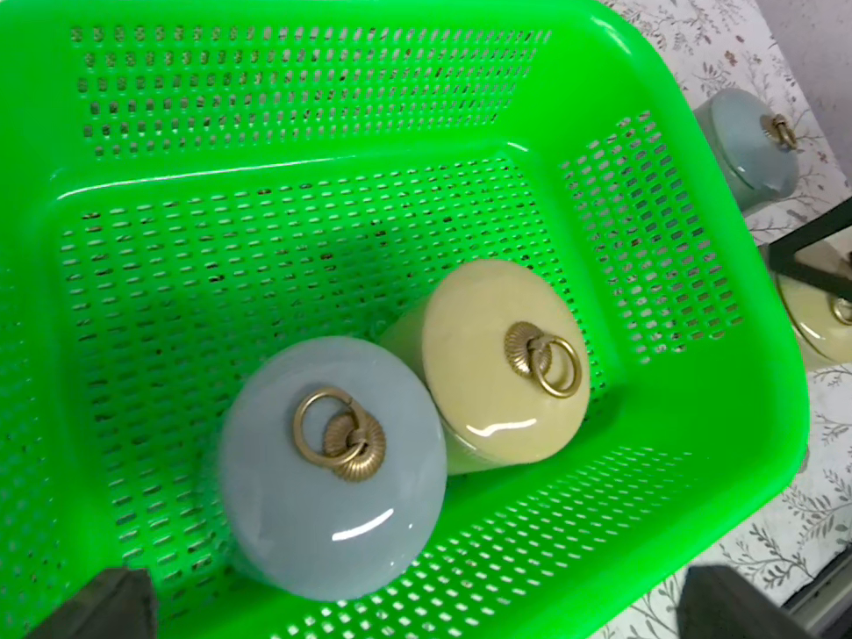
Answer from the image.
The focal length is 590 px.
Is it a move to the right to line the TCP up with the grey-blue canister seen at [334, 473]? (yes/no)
no
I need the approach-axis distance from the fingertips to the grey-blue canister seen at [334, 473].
7.5 centimetres ahead.
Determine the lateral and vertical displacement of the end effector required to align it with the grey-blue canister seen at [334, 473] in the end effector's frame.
It's 3.3 centimetres left and 5.0 centimetres down.
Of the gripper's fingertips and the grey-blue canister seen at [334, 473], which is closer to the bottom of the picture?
The gripper's fingertips are closer to the bottom edge than the grey-blue canister seen at [334, 473].
